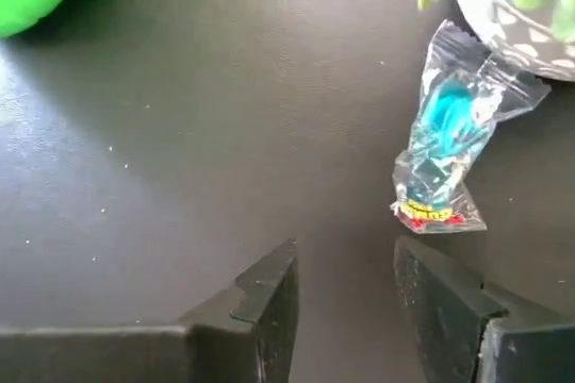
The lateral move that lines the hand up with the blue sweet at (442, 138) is 2.7 cm right.
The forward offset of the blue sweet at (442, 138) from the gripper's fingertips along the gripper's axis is 0.9 cm.
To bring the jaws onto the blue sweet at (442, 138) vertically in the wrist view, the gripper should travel 3.4 cm up.
